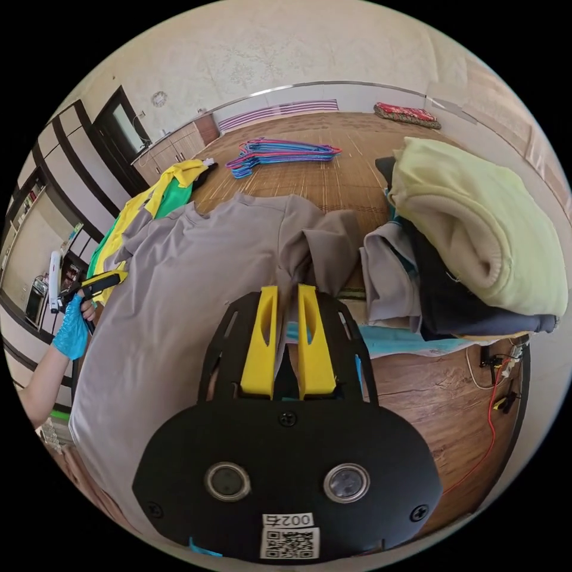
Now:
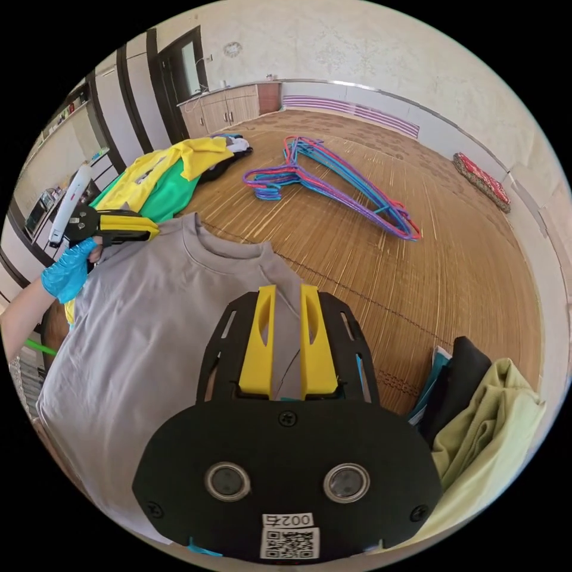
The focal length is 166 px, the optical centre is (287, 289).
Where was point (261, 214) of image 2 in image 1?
[244, 182]
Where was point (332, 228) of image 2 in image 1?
[289, 171]
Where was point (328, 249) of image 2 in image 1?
[290, 178]
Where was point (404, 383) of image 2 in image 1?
[372, 209]
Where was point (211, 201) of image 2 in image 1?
[207, 192]
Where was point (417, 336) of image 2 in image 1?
[367, 190]
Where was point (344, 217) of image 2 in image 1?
[294, 166]
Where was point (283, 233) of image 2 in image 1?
[261, 183]
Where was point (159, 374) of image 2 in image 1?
[207, 261]
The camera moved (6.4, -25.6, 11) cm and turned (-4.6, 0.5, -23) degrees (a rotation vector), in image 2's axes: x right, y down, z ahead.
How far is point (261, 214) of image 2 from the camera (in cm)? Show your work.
In image 1: (244, 182)
Lens distortion: too large to triangulate
Depth by eye ≈ 32.9 cm
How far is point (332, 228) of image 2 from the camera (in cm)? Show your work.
In image 1: (289, 171)
Lens distortion: too large to triangulate
Depth by eye ≈ 31.6 cm
